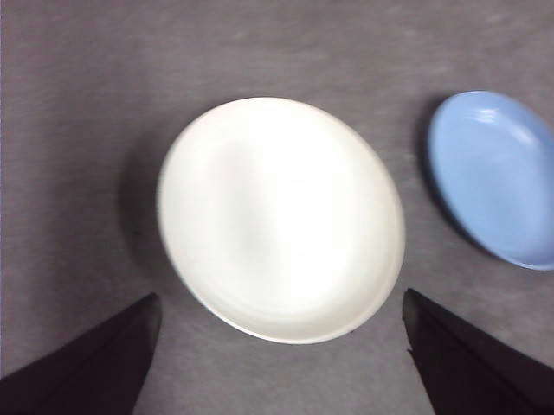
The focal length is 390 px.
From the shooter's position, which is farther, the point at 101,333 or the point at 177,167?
the point at 177,167

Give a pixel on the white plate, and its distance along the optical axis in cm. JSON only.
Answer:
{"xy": [281, 219], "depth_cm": 33.5}

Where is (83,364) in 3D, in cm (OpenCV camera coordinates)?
(-4.2, 3.3, 8.3)

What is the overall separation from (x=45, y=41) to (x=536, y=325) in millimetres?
511

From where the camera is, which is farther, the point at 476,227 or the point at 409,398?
the point at 476,227

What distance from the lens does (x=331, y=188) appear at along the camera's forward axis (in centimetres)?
36.0

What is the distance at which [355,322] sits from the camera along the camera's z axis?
0.296 metres

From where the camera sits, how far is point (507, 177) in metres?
0.441

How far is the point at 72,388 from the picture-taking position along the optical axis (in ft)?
0.262

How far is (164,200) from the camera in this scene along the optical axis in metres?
0.285

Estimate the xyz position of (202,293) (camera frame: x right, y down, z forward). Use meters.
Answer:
(-0.057, 0.060, 0.275)

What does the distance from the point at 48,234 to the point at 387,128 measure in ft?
1.049

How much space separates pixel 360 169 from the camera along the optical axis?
36.7 cm

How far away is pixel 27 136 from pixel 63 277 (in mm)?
109

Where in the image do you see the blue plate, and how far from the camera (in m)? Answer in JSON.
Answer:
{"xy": [498, 177], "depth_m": 0.436}

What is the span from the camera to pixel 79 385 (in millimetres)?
82

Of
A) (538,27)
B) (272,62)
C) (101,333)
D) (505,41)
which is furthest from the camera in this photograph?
(538,27)

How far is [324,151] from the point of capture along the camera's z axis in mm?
367

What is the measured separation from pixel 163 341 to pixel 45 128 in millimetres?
179
